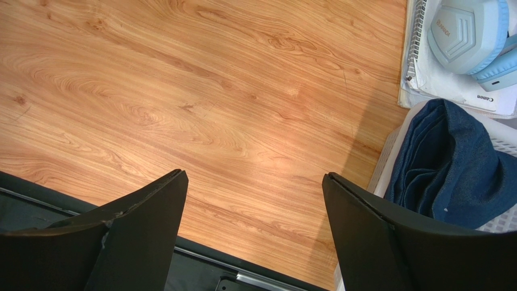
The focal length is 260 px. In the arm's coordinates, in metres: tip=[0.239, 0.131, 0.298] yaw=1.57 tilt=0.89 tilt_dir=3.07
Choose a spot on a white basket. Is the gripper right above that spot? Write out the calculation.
White basket: at (501, 132)
Where the gripper would land: (243, 155)
Error right in the picture: about 0.352 m
Error up in the picture: about 0.030 m
Picture right, in the arm's axes = (cos(yaw), sin(yaw)) = (cos(1.57), sin(1.57)) = (0.001, 1.000)
Picture up, in the arm's axes = (-sin(yaw), cos(yaw)) = (-1.000, 0.001)
Move = error right * picture right + error up * picture up = 0.352 * (0.001, 1.000) + 0.030 * (-1.000, 0.001) = (-0.030, 0.352) m
New position = tip + move = (0.239, 0.131) + (-0.030, 0.352) = (0.209, 0.483) m
Length of the move = sqrt((-0.030)^2 + 0.352^2) = 0.353 m
Lined up (within 0.02 m)? 0.353 >= 0.02, so no
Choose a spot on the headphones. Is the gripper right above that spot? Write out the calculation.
Headphones: at (473, 45)
Where the gripper would land: (243, 155)
Error right in the picture: about 0.320 m
Error up in the picture: about 0.152 m
Picture right, in the arm's axes = (cos(yaw), sin(yaw)) = (cos(1.57), sin(1.57)) = (0.001, 1.000)
Picture up, in the arm's axes = (-sin(yaw), cos(yaw)) = (-1.000, 0.001)
Move = error right * picture right + error up * picture up = 0.320 * (0.001, 1.000) + 0.152 * (-1.000, 0.001) = (-0.152, 0.320) m
New position = tip + move = (0.239, 0.131) + (-0.152, 0.320) = (0.087, 0.451) m
Length of the move = sqrt((-0.152)^2 + 0.320^2) = 0.354 m
Lined up (within 0.02 m)? 0.354 >= 0.02, so no
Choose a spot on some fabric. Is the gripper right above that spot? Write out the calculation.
Fabric: at (453, 183)
Where the gripper would land: (243, 155)
Error right in the picture: about 0.216 m
Error up in the picture: about -0.025 m
Picture right, in the arm's axes = (cos(yaw), sin(yaw)) = (cos(1.57), sin(1.57)) = (0.001, 1.000)
Picture up, in the arm's axes = (-sin(yaw), cos(yaw)) = (-1.000, 0.001)
Move = error right * picture right + error up * picture up = 0.216 * (0.001, 1.000) + (-0.025) * (-1.000, 0.001) = (0.025, 0.216) m
New position = tip + move = (0.239, 0.131) + (0.025, 0.216) = (0.264, 0.347) m
Length of the move = sqrt(0.025^2 + 0.216^2) = 0.217 m
Lined up (within 0.02 m)? 0.217 >= 0.02, so no
